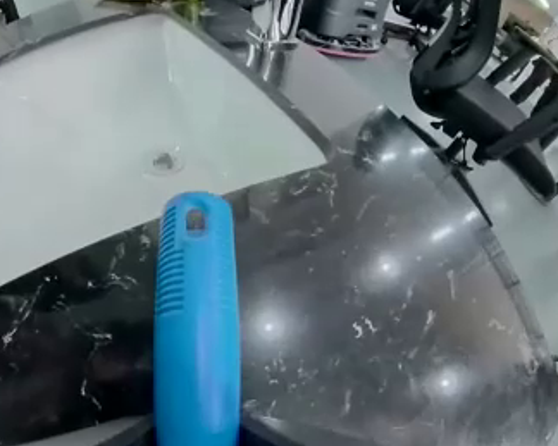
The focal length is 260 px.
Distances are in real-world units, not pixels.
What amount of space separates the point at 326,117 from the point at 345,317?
0.558 feet

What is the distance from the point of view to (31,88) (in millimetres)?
192

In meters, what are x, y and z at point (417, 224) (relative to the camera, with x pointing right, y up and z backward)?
(0.101, 0.002, -0.194)

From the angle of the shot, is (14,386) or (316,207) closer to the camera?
(14,386)

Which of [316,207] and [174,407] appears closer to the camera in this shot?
[174,407]

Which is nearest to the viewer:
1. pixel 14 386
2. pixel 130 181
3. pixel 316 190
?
pixel 14 386

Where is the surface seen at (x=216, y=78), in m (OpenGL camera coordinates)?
(-0.051, 0.137, -0.238)

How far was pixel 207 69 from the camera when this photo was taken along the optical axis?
9.65 inches

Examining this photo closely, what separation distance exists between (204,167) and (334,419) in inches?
6.53

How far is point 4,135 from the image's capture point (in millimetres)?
152

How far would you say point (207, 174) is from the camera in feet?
0.553

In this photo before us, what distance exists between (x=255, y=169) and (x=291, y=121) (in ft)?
0.220

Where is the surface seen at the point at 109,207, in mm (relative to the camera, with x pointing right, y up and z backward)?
(-100, 14, -138)

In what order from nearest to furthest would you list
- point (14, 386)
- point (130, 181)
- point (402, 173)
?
point (14, 386), point (130, 181), point (402, 173)

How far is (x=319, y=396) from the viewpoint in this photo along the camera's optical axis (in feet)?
0.366

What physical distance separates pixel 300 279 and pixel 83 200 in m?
0.141

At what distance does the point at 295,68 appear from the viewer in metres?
0.278

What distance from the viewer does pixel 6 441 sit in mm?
50

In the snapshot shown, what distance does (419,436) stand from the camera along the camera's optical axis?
11.4cm

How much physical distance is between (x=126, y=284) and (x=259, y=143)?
0.135 meters

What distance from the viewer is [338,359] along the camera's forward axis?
125mm

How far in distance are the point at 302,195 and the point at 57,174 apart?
0.550 feet

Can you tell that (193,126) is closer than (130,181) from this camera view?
No
